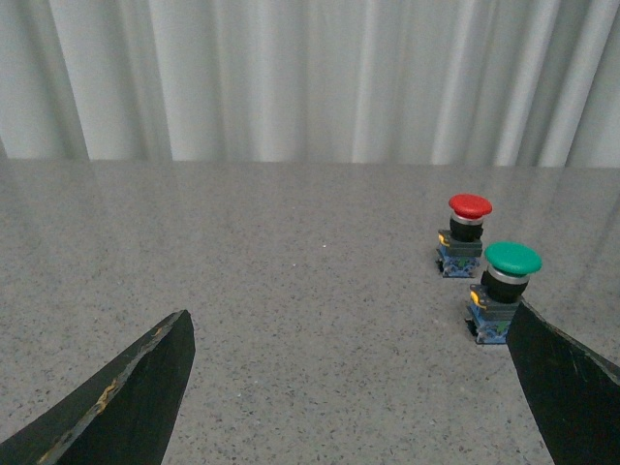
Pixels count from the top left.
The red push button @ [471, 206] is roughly 3.6 cm across.
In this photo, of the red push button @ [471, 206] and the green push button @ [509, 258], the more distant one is the red push button.
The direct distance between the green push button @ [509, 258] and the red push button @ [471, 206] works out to 8.7 cm.
